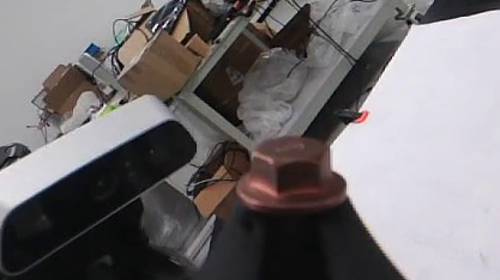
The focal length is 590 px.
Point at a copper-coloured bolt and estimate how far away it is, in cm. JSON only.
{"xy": [290, 178], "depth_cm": 10.0}
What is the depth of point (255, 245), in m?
0.10
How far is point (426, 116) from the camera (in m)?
0.64
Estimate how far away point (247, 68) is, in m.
2.79
